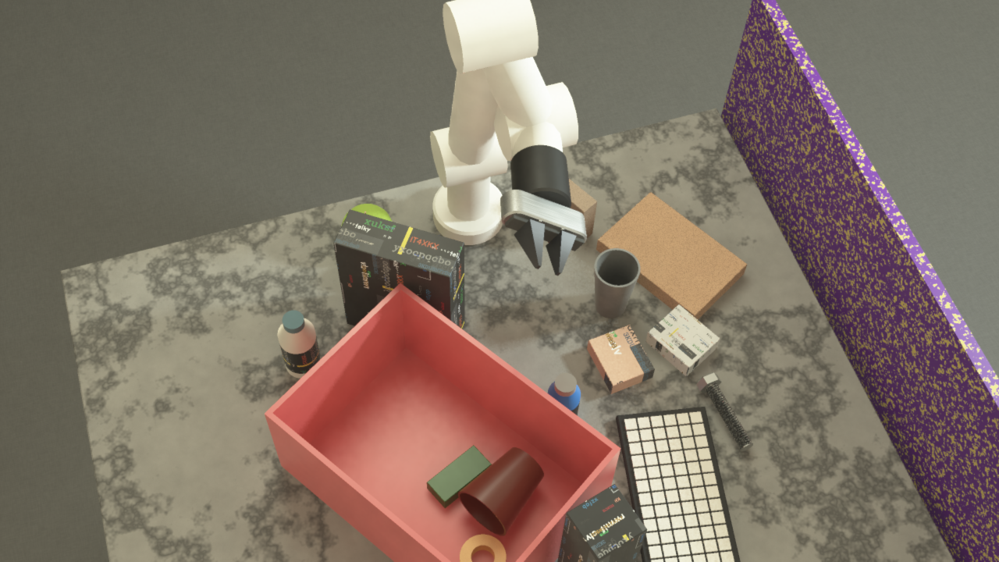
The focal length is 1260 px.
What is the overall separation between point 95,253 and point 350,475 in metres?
1.29

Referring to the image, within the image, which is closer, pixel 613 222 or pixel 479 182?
pixel 479 182

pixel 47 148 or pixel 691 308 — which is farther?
pixel 47 148

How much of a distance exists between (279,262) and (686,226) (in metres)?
0.63

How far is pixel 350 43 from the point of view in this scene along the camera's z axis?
10.284 feet

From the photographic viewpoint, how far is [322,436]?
1.79 m

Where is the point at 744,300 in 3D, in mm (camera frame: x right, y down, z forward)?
(375, 30, 1921)

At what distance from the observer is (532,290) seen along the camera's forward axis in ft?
6.31

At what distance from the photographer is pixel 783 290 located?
193.2 cm

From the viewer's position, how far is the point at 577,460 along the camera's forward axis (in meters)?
1.71

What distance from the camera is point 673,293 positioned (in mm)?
1890

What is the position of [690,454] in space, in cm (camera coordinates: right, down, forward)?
(26.9, 24.4, 176.8)

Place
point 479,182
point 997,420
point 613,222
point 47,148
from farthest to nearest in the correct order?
point 47,148 > point 613,222 > point 479,182 > point 997,420

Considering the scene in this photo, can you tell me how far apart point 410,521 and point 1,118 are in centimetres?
180.4

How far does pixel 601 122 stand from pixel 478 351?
1443 millimetres

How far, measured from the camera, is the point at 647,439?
1779 mm

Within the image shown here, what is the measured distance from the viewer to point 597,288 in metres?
1.84

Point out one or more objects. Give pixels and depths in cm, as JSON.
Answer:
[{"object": "cup", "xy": [502, 490], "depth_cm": 166.5}, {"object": "box", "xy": [682, 339], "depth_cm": 184.9}]
